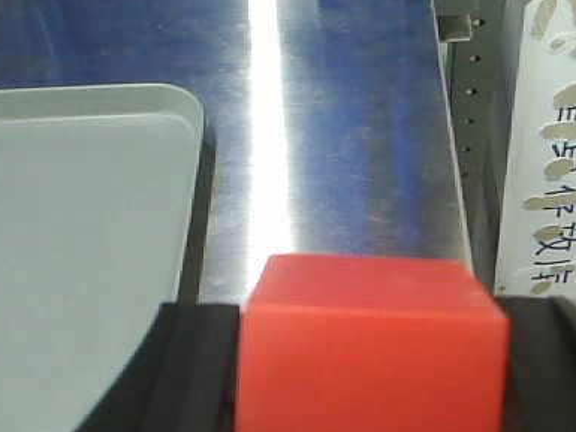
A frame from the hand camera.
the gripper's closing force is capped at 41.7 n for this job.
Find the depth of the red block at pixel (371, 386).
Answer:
~0.09 metres
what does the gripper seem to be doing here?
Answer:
it seems to be holding or moving a block near a shallow container.
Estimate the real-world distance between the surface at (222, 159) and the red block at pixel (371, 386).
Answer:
~0.33 metres
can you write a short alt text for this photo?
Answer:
a red block between dark gripper fingers, above a shiny metal surface with a grey tray on the left.
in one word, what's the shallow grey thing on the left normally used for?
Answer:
holding
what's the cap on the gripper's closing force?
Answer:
41.7 n
